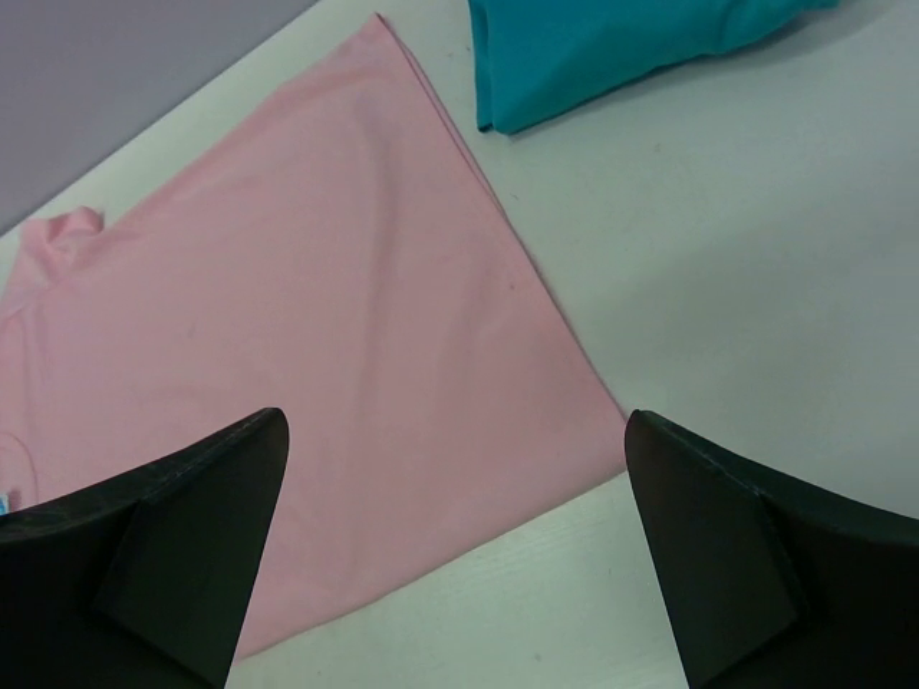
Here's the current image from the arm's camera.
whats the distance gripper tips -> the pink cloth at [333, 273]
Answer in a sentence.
I'd put it at 12.7 in.
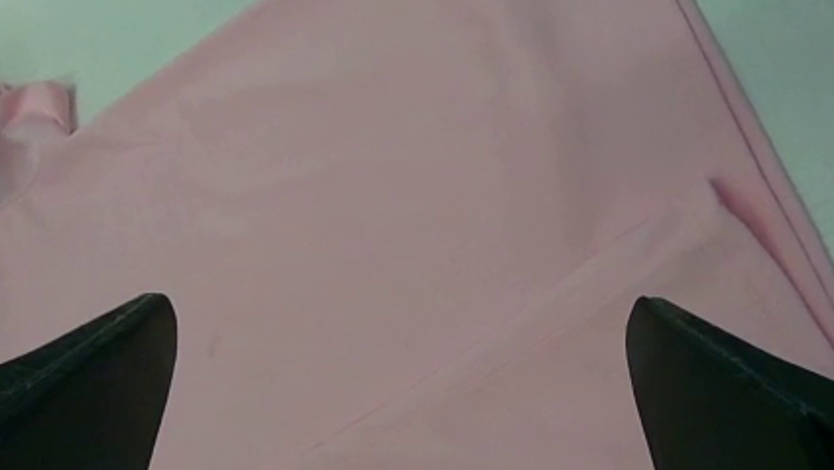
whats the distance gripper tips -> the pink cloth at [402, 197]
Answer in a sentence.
I'd put it at 8.7 in.
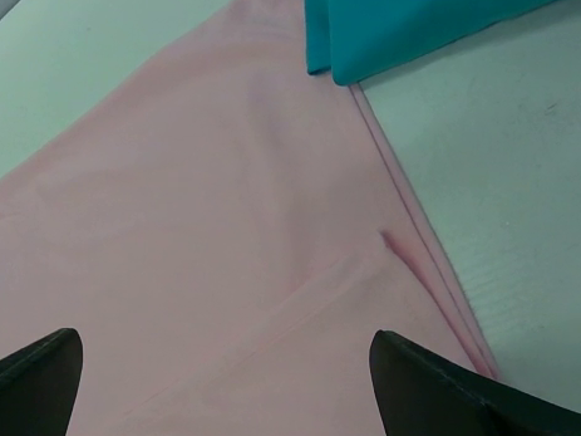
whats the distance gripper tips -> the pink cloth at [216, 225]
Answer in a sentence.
I'd put it at 7.5 in.
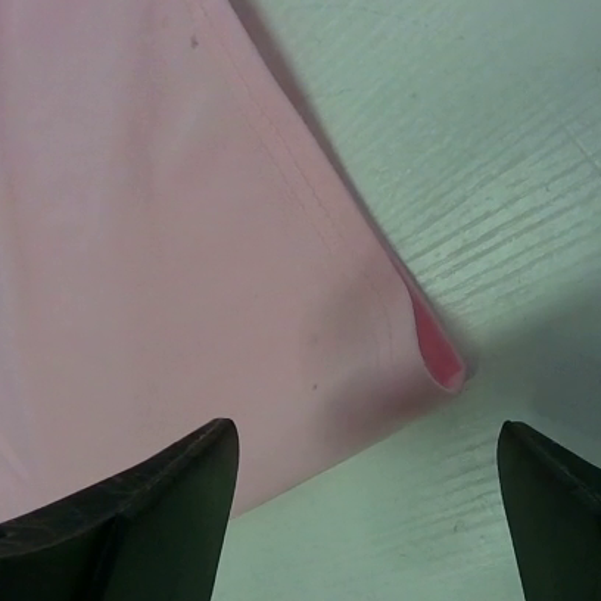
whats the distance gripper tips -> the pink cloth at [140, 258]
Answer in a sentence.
I'd put it at 4.5 in.
